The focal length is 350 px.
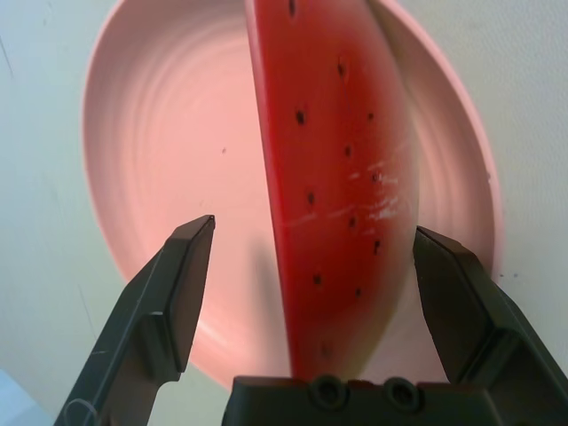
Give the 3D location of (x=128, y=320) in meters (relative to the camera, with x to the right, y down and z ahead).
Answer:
(-0.034, 0.023, 0.075)

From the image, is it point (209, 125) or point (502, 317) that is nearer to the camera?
point (502, 317)

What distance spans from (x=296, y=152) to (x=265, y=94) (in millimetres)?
14

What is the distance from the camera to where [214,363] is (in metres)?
0.200

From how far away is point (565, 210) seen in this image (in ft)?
0.326

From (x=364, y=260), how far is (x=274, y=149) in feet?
0.131

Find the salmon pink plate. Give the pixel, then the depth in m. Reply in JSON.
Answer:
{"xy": [160, 133], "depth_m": 0.180}

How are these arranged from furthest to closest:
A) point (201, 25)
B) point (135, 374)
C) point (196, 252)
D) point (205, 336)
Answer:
point (205, 336) > point (201, 25) > point (196, 252) > point (135, 374)

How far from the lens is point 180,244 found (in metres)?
0.099

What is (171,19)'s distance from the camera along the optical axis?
0.140 m

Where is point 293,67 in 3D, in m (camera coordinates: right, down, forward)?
(0.002, -0.031, 0.074)

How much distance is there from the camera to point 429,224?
0.124 m

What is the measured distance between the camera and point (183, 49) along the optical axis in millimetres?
149

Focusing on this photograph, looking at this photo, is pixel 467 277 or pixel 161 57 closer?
pixel 467 277

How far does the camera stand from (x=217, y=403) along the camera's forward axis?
234 millimetres

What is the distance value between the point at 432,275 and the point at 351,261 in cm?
2.9

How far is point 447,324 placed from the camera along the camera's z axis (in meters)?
0.094

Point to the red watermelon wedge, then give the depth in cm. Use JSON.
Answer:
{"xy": [338, 178], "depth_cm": 8.5}

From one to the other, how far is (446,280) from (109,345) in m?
0.083
